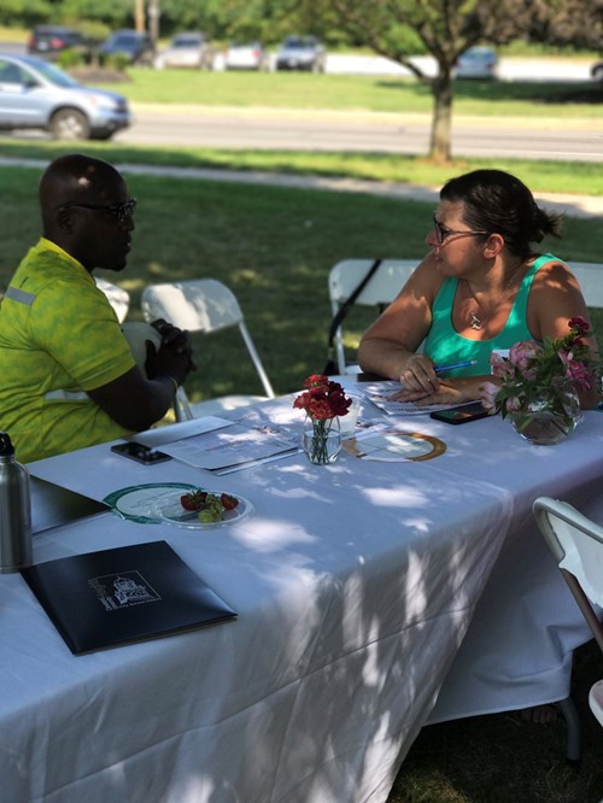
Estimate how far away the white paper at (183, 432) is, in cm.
293.4
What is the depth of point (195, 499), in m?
2.281
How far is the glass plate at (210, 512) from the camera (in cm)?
228.3
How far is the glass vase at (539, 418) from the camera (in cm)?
281.2
